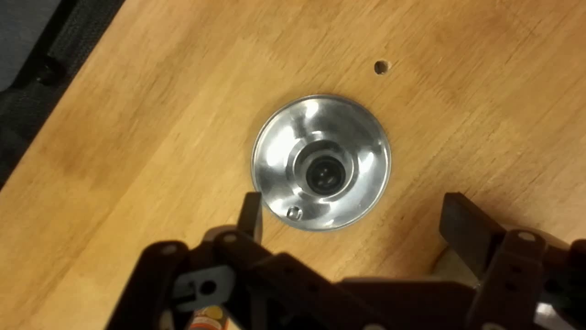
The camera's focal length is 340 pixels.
**Question:** Depth reading at the lid @ <320, 162>?
**Answer:** 208 mm

**Question:** Give me the range from the camera to the spot at <76, 83>.
**Answer:** 216 mm

**Question:** Find the depth of the spot at <496, 110>.
**Answer:** 233 mm

**Question:** how far away is the spot at <294, 301> from the camera in this shot
**Answer:** 79 mm

